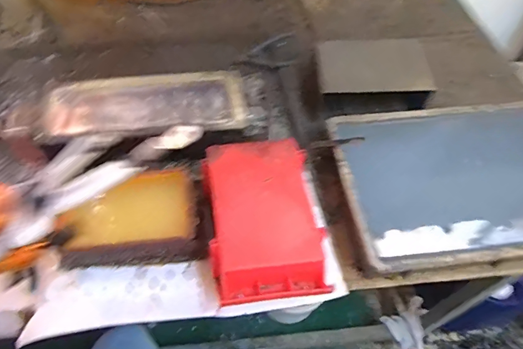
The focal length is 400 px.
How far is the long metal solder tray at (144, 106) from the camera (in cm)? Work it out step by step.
Opposite edges: (42, 113), (246, 101)
Actual span ~ 35.1 cm
Span in the image = sqrt((246 - 42)**2 + (113 - 101)**2) = 204 px
Depth = focal length * actual span / span in the image = 400 * 35.1 / 204 = 68.8 cm
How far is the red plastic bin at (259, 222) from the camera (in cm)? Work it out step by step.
Opposite edges: (254, 142), (273, 299)
Actual span ~ 22.7 cm
Span in the image = sqrt((273 - 254)**2 + (299 - 142)**2) = 158 px
Depth = focal length * actual span / span in the image = 400 * 22.7 / 158 = 57.5 cm
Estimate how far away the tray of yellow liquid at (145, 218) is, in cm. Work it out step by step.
Opposite edges: (60, 219), (211, 211)
Actual span ~ 23.6 cm
Span in the image = sqrt((211 - 60)**2 + (219 - 211)**2) = 151 px
Depth = focal length * actual span / span in the image = 400 * 23.6 / 151 = 62.5 cm
